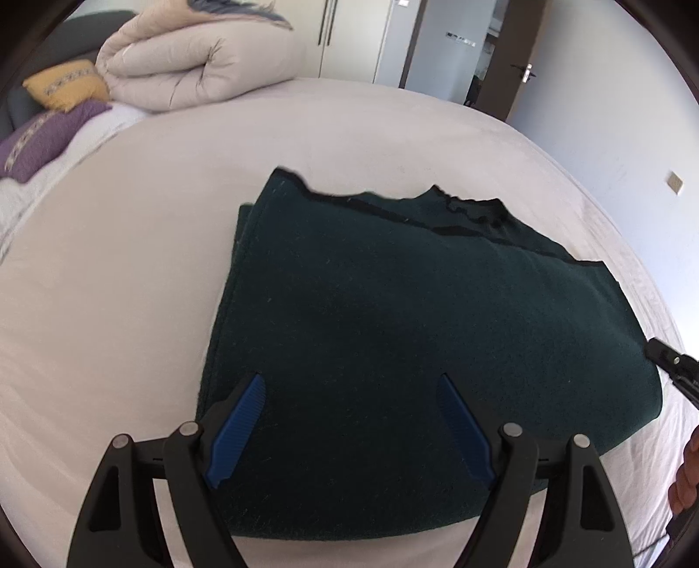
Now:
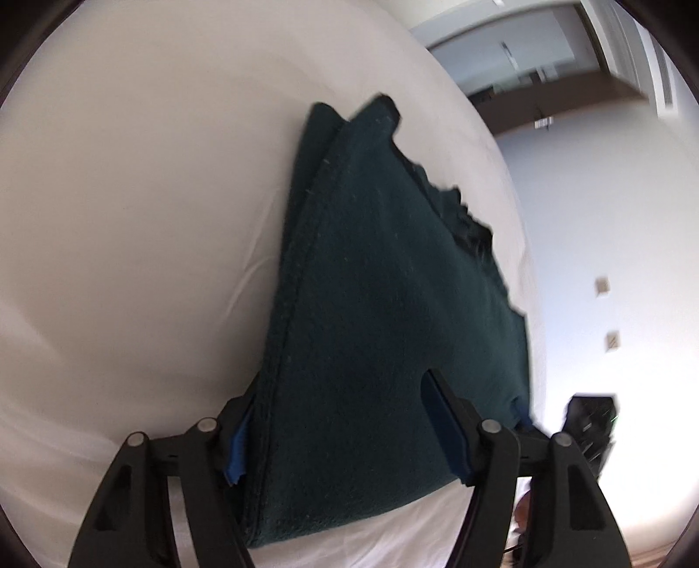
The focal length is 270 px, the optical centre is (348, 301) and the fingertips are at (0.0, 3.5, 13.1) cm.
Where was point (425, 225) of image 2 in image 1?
[370, 236]
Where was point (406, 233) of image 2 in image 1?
[342, 252]
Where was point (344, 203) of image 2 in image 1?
[258, 260]
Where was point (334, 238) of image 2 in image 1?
[251, 288]
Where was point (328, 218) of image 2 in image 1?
[242, 278]
